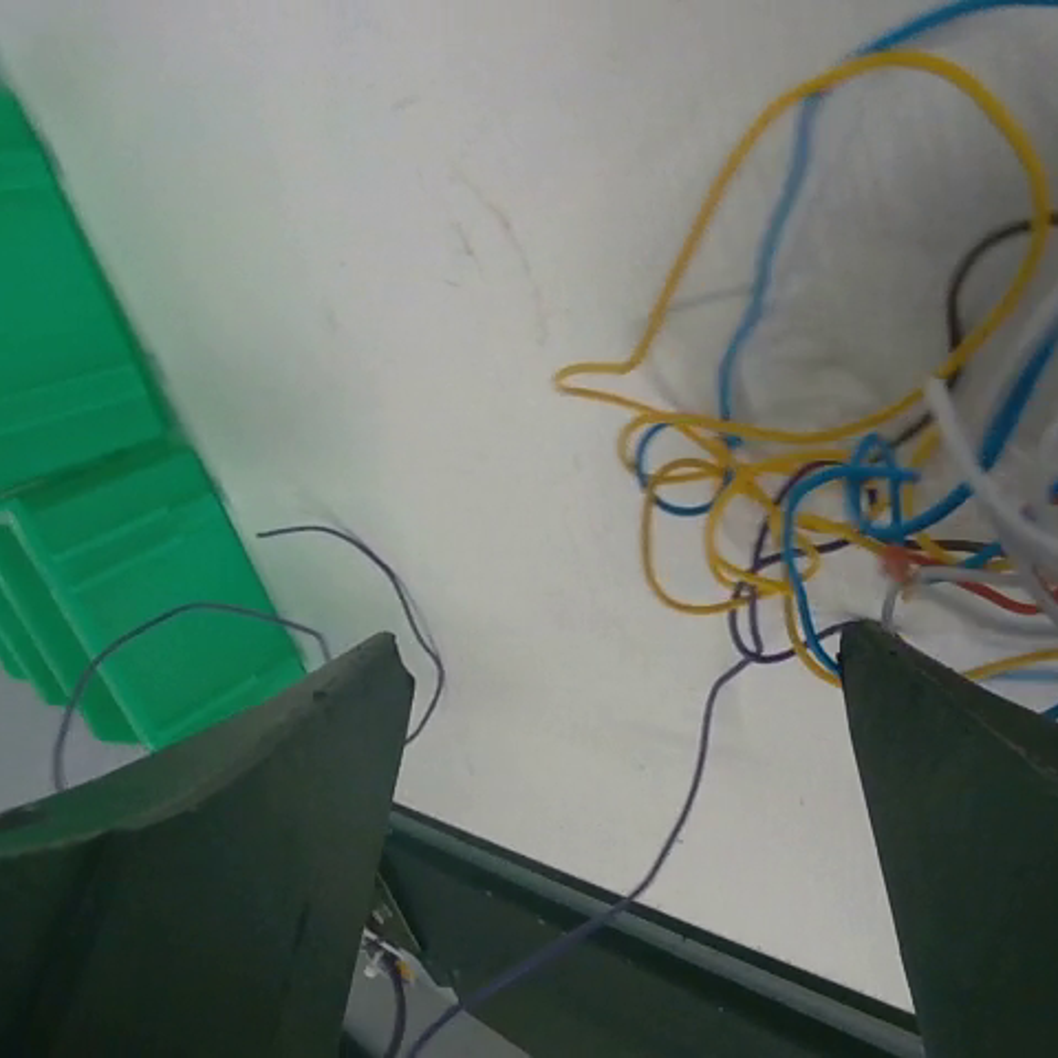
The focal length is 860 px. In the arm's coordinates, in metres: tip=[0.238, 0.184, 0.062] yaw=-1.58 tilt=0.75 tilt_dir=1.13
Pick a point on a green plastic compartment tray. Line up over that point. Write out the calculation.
Green plastic compartment tray: at (73, 512)
Spot straight below the gripper: (797, 508)
Offset right in the image ≈ -0.293 m
Offset up in the image ≈ -0.087 m
Image right, in the arm's axes = (cos(yaw), sin(yaw)) = (cos(-1.58), sin(-1.58)) = (-0.009, -1.000)
Image up, in the arm's axes = (-sin(yaw), cos(yaw)) = (1.000, -0.009)
Move = offset right * image right + offset up * image up = -0.293 * (-0.009, -1.000) + (-0.087) * (1.000, -0.009) = (-0.084, 0.294) m
Target = tip + move = (0.238, 0.184) + (-0.084, 0.294) = (0.154, 0.478) m
Length of the move = sqrt((-0.084)^2 + 0.294^2) = 0.306 m
Lined up to begin with (within 0.02 m)? 0.306 >= 0.02, so no
